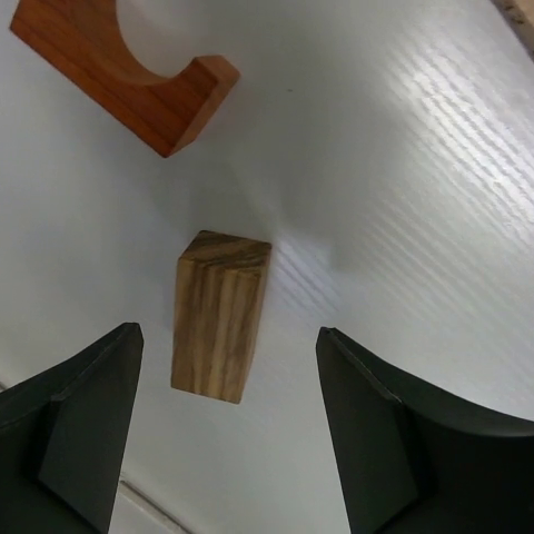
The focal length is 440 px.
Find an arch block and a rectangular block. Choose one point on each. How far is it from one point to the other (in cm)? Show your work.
Arch block: pixel (120, 72), depth: about 13.3 cm
Rectangular block: pixel (218, 315), depth: about 15.7 cm
Offset across the image: about 8.2 cm
Depth offset = 15.7 - 13.3 = 2.4 cm
Total distance = sqrt(offset across the image^2 + depth offset^2) = sqrt(8.2^2 + 2.4^2) = 8.5 cm
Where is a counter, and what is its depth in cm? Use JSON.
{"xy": [448, 178], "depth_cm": 14.6}
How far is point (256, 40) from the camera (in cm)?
14.1
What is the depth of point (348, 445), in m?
0.110
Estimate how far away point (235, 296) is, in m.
0.152
